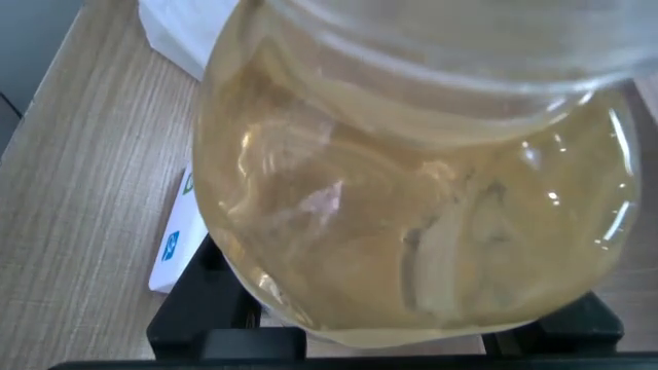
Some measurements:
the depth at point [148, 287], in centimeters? Looks like 18.8 centimeters.
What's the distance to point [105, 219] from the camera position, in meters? Around 0.187 meters.
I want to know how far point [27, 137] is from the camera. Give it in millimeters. The camera is 176 millimeters from point [27, 137].
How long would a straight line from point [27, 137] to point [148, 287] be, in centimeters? They're about 10.2 centimeters apart.
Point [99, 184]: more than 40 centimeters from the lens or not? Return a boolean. False
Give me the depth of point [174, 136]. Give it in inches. That's 9.1 inches.
